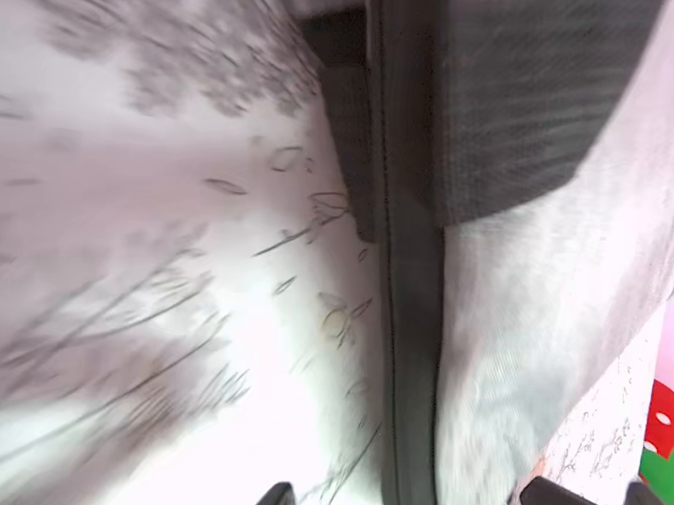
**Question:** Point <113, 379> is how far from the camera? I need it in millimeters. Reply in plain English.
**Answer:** Along the camera's viewing axis, point <113, 379> is 104 mm out.

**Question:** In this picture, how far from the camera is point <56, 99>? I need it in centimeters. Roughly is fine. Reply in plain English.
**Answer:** Seen from the camera, point <56, 99> lies at a depth of 9 cm.

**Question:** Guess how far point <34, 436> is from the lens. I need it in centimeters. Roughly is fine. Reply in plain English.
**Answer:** Along the camera's viewing axis, point <34, 436> is 10 cm out.

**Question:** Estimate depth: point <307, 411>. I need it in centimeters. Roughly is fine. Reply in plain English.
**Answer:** Seen from the camera, point <307, 411> lies at a depth of 14 cm.

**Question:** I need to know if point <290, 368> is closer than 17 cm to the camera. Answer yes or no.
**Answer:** yes

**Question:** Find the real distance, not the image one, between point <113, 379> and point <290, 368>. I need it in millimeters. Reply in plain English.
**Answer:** The segment joining point <113, 379> and point <290, 368> has a length of 38 mm.

